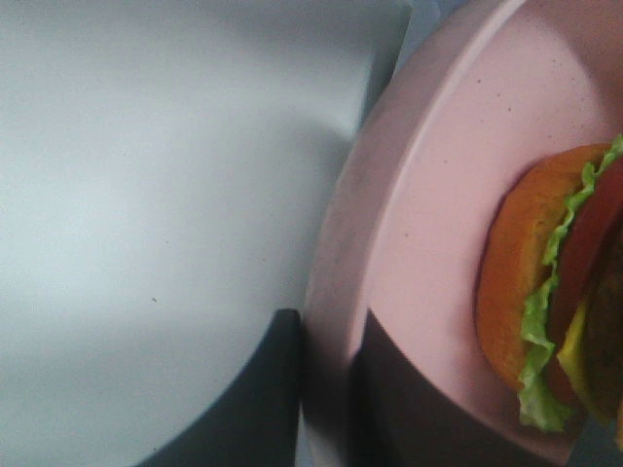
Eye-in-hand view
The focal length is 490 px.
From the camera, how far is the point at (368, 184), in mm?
Around 92 millimeters.
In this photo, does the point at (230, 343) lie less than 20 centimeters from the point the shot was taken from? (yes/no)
No
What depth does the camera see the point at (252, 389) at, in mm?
80 millimeters from the camera.
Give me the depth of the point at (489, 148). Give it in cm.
The depth is 14.9 centimeters.
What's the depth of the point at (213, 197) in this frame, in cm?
I'd estimate 22.8 centimeters.
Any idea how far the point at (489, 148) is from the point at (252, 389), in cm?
Approximately 10.6 centimeters.
